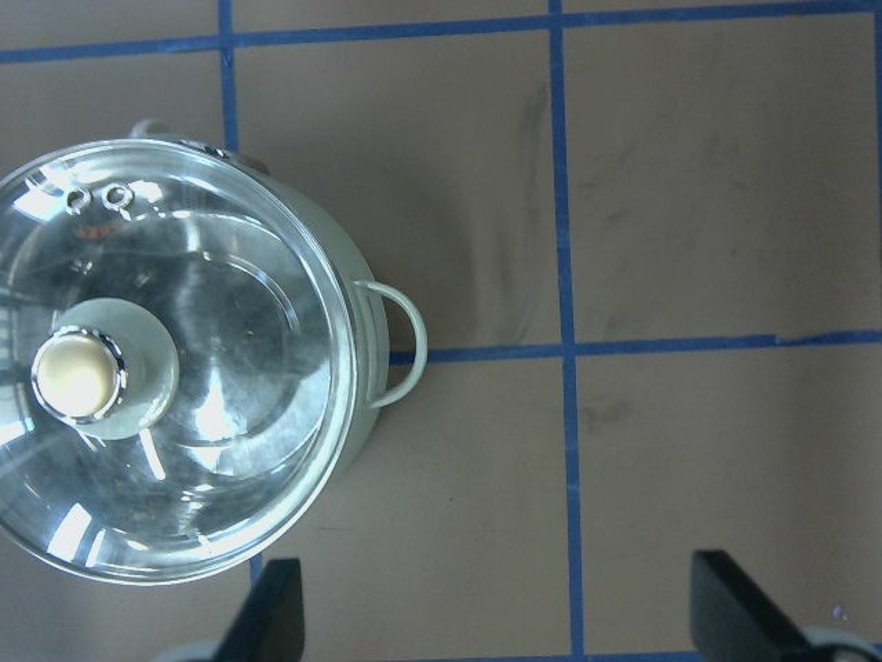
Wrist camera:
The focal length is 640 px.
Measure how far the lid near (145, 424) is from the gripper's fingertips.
roughly 9.2in
